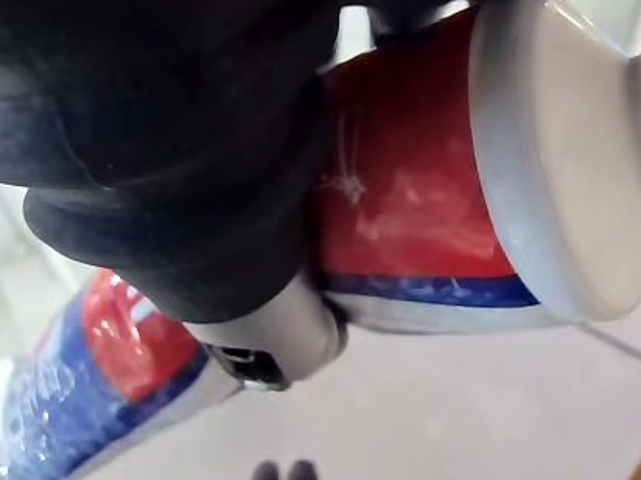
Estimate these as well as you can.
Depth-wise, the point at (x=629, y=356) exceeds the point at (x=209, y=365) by 41cm.
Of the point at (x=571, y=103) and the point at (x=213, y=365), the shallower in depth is the point at (x=571, y=103).
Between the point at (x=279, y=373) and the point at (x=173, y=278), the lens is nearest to the point at (x=173, y=278).
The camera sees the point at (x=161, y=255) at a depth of 7cm.
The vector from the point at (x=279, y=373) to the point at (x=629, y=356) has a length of 56cm.
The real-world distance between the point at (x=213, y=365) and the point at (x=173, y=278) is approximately 3cm.
